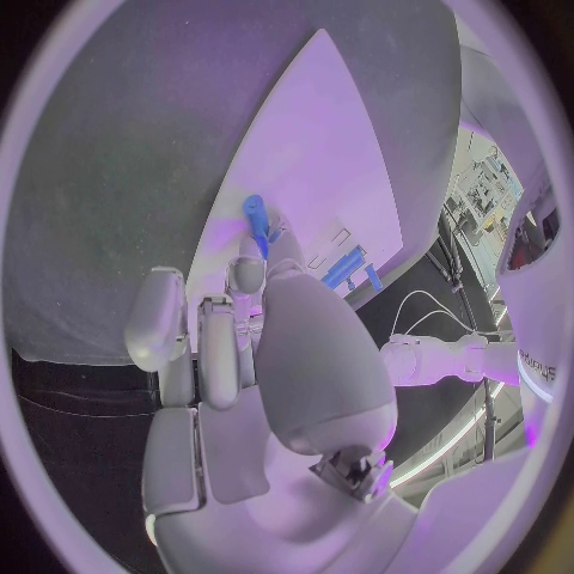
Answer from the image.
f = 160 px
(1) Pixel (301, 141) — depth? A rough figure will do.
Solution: 0.09 m
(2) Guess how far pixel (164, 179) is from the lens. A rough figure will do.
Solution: 0.07 m
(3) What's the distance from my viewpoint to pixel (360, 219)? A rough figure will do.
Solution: 0.17 m
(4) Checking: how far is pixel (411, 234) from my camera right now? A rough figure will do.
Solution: 0.30 m
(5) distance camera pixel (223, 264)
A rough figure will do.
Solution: 0.14 m
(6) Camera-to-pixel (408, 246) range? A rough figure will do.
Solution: 0.35 m
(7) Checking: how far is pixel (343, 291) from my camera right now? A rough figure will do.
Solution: 0.35 m
